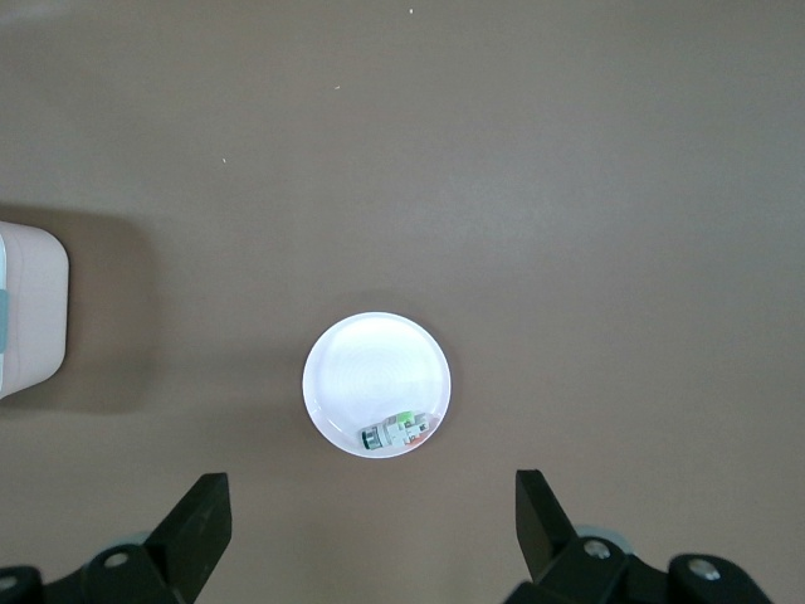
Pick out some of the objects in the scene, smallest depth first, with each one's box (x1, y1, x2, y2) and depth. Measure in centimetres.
1. white plastic container: [0, 221, 68, 399], 54.4 cm
2. white round plate: [303, 312, 450, 458], 61.7 cm

